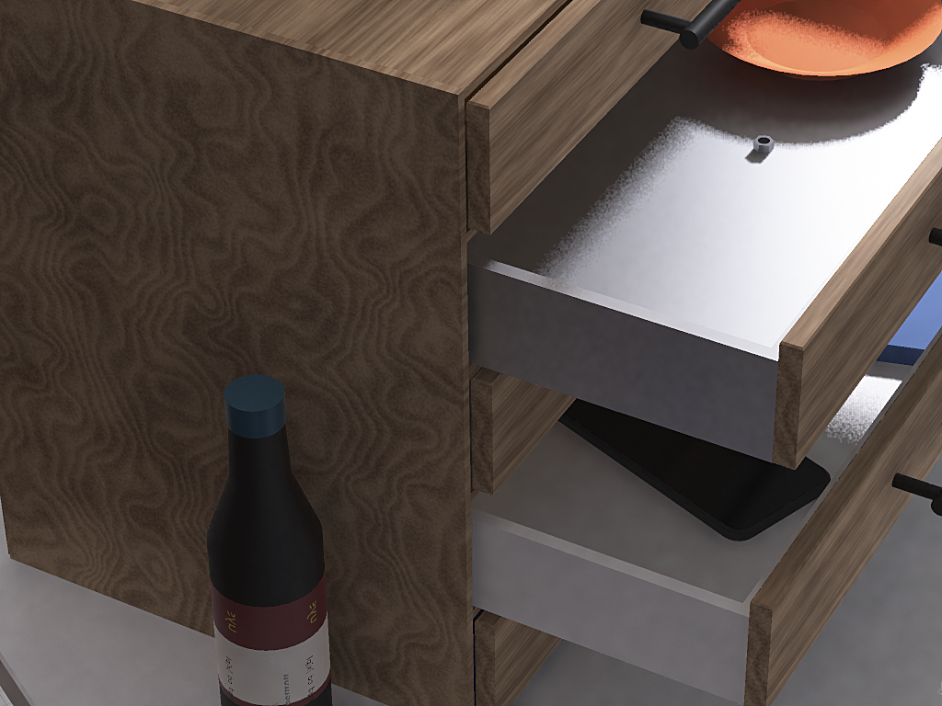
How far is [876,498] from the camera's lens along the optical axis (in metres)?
1.542

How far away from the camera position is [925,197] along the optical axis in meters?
1.435

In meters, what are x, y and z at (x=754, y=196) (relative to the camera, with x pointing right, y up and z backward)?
(0.150, 0.083, -1.554)

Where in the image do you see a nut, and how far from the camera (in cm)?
[763,144], 158.4 cm

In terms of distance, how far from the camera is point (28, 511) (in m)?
1.677

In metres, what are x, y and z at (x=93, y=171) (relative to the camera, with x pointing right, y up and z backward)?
(-0.192, 0.092, -1.492)

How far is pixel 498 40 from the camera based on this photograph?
1379mm

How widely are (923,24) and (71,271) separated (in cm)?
50.2

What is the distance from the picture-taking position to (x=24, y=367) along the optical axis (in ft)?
5.271

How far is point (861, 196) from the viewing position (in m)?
1.553

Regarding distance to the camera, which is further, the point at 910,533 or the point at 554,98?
the point at 910,533

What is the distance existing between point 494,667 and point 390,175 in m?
0.309

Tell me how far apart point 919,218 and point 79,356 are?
458 millimetres

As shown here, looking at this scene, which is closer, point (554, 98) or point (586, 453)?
point (554, 98)

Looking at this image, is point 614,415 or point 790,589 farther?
point 614,415

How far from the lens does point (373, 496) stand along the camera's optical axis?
152.1 cm

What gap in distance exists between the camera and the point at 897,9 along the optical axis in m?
1.685

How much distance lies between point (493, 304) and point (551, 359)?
0.127 ft
